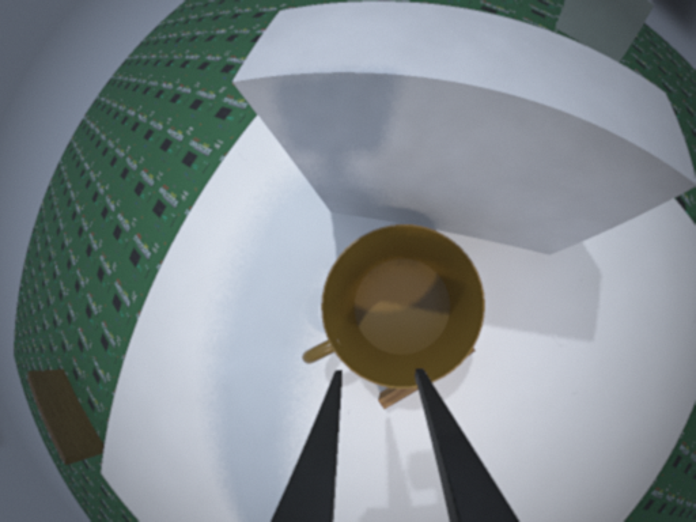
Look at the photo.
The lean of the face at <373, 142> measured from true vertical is 0 deg.
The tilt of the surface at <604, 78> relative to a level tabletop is 0 deg.
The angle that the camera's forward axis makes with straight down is 15 deg.
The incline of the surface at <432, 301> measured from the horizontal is 0 deg.
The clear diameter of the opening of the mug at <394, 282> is 10 cm.
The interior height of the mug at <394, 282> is 7 cm.
